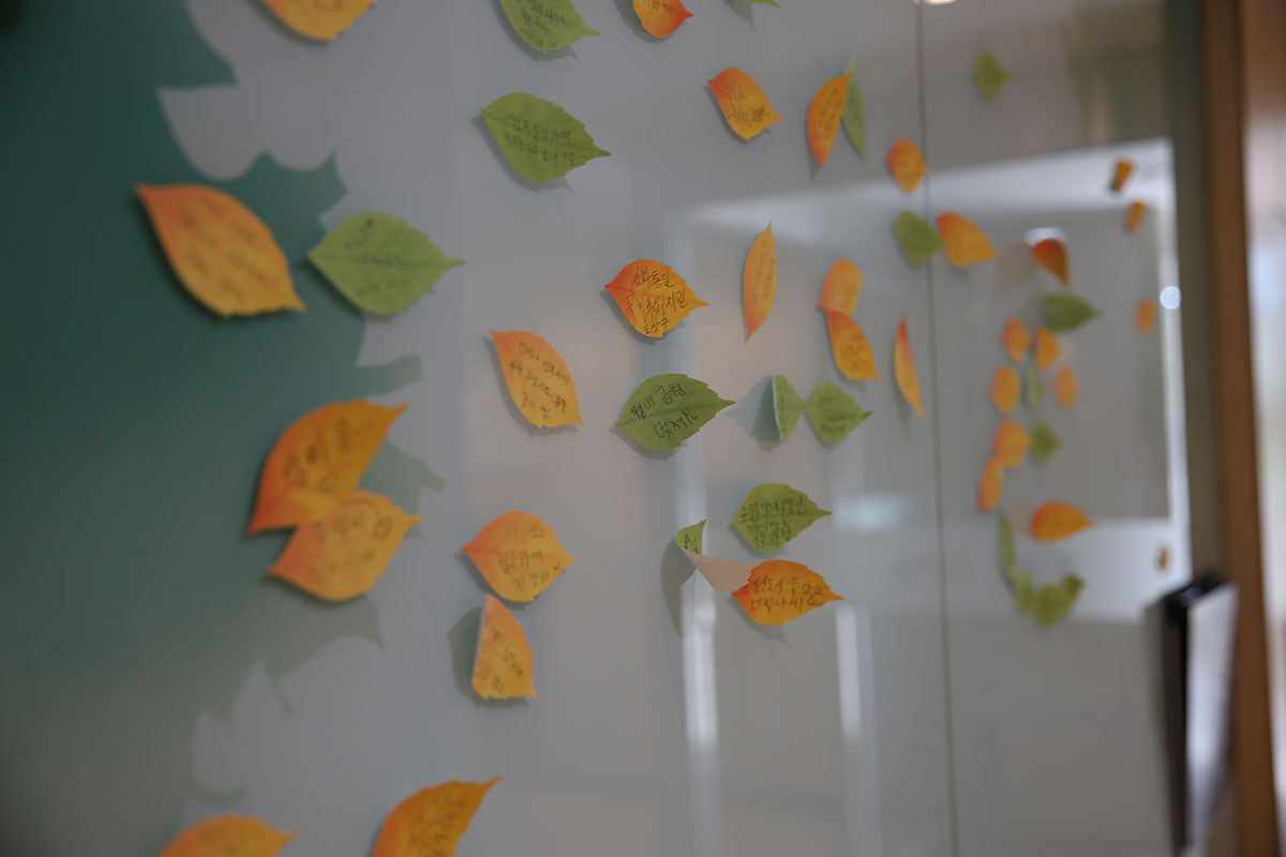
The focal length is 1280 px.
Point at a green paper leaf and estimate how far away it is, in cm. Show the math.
Position in the image: (379, 262)
Edge pixels: (309, 252), (463, 264)
Span in pixels = √((463 − 309)² + (264 − 252)²) = 154 px
Real span ≈ 7.3 cm
Depth = focal length × real span / span in pixels = 1280 × 7.3 / 154 = 60.7 cm
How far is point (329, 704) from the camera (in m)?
0.588
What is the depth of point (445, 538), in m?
0.639
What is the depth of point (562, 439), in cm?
71.1
